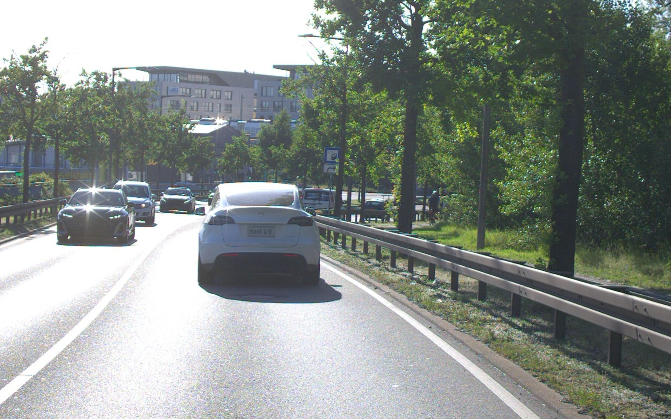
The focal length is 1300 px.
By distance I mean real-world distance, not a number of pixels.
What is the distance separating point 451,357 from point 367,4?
605 inches

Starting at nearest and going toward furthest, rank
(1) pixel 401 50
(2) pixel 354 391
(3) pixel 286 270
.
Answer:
(2) pixel 354 391, (3) pixel 286 270, (1) pixel 401 50

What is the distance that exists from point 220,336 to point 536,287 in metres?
3.23

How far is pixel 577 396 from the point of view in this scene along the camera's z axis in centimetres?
933

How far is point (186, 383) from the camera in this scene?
10.0 meters

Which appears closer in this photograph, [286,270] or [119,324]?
[119,324]

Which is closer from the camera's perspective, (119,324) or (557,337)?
(557,337)

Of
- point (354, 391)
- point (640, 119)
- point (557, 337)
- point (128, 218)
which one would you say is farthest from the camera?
point (128, 218)

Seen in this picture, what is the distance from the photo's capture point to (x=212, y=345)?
40.9 ft

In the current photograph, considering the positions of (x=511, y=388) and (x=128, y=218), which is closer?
(x=511, y=388)

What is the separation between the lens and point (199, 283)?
20.2 metres

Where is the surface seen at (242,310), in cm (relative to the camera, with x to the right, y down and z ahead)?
(-115, 124, 1603)

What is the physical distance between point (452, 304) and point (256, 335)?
374cm

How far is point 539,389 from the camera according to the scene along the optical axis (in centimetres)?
973

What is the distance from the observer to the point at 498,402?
9.22m

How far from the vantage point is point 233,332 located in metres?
13.5

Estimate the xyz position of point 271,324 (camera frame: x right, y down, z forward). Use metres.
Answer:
(-0.71, 1.28, 14.53)

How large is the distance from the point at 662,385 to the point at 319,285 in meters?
10.5

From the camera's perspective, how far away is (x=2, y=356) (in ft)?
38.5

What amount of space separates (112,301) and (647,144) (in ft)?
55.8

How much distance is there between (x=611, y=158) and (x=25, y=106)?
84.3 ft

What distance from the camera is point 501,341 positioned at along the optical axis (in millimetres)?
12475

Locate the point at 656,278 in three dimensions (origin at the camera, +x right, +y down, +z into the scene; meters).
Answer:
(5.85, 1.25, 23.77)
